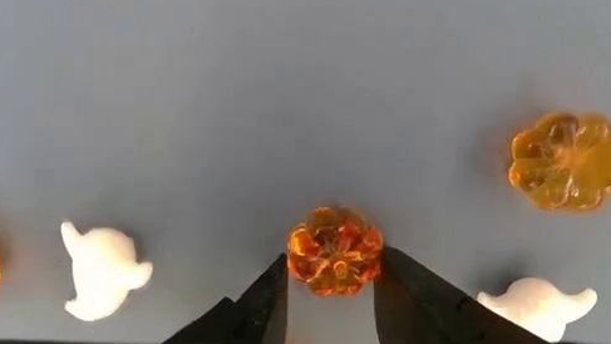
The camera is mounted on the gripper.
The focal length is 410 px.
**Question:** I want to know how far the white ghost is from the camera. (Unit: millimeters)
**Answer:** 100 mm.

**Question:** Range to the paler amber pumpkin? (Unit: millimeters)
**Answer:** 90 mm.

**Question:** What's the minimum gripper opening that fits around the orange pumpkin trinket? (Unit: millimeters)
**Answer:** 23 mm.

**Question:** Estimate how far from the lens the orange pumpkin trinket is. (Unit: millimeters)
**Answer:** 96 mm.

